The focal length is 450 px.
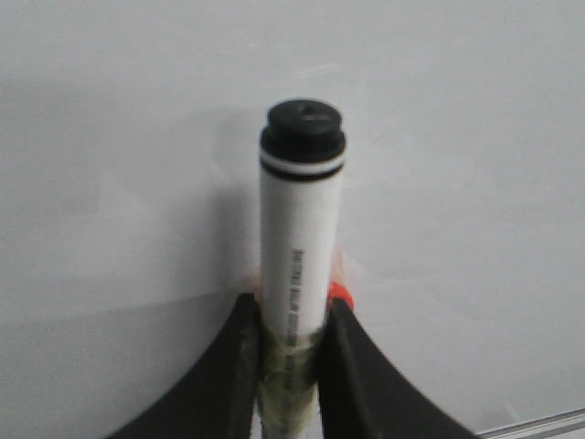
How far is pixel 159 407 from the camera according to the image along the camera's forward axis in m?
0.068

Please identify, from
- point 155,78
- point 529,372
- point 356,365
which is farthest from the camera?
point 529,372

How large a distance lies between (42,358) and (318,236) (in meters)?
0.097

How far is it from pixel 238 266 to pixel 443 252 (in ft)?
0.230

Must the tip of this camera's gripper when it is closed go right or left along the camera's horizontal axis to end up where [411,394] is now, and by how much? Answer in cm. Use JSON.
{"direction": "right", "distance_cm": 2.0}

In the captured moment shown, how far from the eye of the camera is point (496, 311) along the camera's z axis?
176 mm

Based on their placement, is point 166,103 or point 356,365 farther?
point 166,103

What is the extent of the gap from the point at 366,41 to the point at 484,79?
0.037 metres

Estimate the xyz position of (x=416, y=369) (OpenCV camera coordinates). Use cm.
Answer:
(4.9, 6.6, 18.0)

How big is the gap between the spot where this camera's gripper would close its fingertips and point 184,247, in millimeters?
37

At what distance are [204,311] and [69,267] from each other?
4.0cm

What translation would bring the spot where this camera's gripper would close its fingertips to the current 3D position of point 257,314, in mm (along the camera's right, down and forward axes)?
(-8, -7, -14)

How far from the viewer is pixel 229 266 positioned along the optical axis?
132 mm

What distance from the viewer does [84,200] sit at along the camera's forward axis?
4.36 inches

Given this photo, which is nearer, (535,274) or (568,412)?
(535,274)

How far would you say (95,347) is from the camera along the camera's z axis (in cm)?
13.4

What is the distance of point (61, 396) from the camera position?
139 mm

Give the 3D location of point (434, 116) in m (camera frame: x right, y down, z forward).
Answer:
(0.039, -0.024, 0.126)

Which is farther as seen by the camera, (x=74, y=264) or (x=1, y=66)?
(x=74, y=264)

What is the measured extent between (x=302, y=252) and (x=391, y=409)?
30 millimetres

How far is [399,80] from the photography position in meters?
0.118

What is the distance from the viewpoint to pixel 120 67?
0.099 meters

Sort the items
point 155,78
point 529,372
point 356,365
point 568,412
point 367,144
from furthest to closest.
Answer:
point 568,412 → point 529,372 → point 367,144 → point 155,78 → point 356,365

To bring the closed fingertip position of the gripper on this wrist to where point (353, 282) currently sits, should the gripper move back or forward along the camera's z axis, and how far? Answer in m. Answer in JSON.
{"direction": "forward", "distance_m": 0.032}

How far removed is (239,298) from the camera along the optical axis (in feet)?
0.358

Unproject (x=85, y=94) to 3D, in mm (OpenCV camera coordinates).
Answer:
(-45, -23, 100)

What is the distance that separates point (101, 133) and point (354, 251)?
81mm
